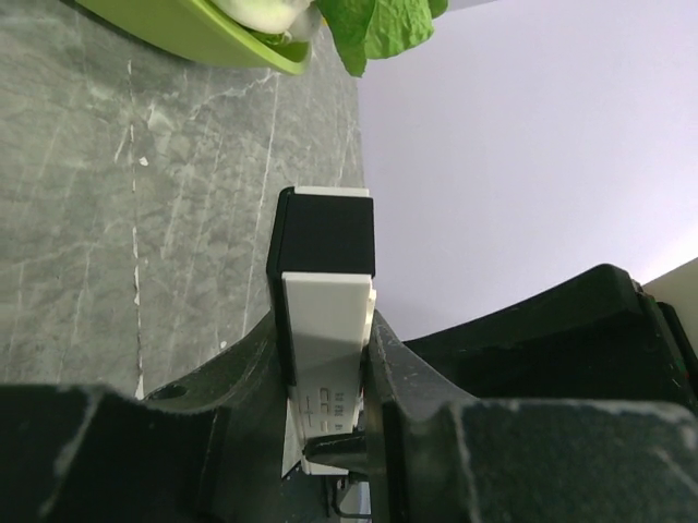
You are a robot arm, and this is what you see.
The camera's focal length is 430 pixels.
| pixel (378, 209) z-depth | 85.8 centimetres |
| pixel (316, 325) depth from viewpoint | 10.4 centimetres |
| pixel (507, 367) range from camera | 16.6 centimetres |
